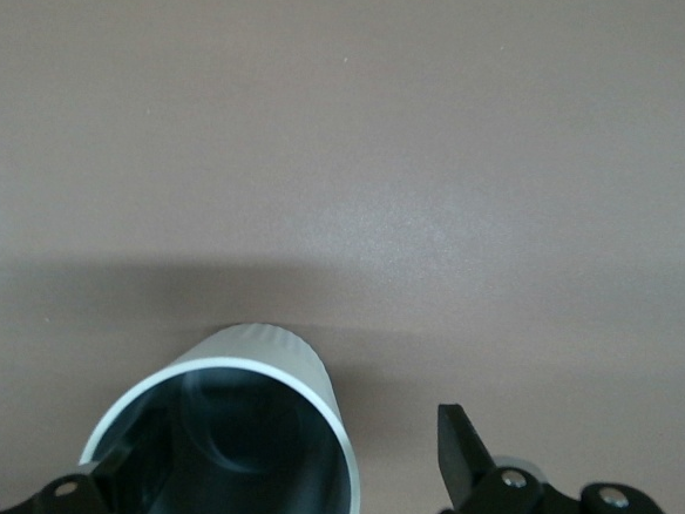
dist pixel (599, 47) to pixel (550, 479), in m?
0.224m
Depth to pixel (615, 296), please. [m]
0.235m, roughly.
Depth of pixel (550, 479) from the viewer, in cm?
Somewhere near 23.2cm.
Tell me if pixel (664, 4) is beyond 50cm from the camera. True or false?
False
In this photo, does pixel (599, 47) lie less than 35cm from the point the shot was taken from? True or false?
True
